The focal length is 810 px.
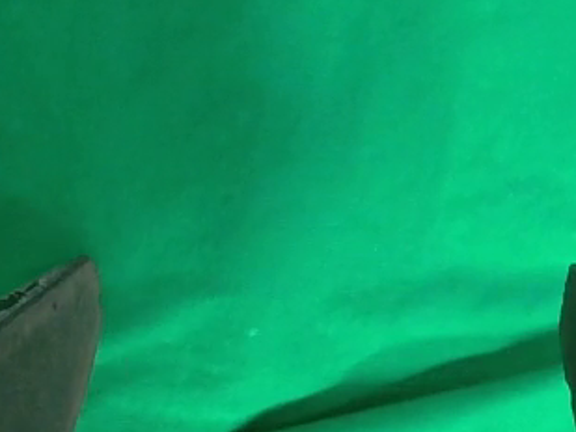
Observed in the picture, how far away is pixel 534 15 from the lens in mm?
189

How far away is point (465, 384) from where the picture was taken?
9.69 inches

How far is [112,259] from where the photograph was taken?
6.31 inches

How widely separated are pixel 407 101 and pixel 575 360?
0.231 ft

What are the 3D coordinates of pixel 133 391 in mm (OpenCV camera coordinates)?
(-34, 38, 179)

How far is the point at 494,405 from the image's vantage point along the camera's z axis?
25.2 cm

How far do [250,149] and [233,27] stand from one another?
26 mm

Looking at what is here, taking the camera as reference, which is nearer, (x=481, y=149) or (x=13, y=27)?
(x=13, y=27)

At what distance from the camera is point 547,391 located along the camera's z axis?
0.27 m

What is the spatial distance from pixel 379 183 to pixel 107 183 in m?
0.07

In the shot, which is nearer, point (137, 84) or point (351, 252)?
point (137, 84)

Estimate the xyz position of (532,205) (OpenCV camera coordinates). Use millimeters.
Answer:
(68, -3, 222)

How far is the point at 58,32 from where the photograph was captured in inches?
5.29

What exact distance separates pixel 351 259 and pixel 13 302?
0.304 feet

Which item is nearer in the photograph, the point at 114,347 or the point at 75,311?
the point at 75,311

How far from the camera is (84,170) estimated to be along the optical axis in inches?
5.84

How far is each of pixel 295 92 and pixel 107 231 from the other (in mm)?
46

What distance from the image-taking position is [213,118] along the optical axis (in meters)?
0.16

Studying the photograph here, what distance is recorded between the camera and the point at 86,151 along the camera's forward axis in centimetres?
14.7

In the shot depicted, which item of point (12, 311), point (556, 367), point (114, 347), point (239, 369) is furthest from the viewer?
point (556, 367)

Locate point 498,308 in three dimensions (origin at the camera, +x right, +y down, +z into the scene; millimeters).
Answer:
(62, 27, 236)

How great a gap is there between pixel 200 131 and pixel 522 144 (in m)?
0.09

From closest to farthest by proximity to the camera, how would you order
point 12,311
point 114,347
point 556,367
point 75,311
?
point 12,311
point 75,311
point 114,347
point 556,367
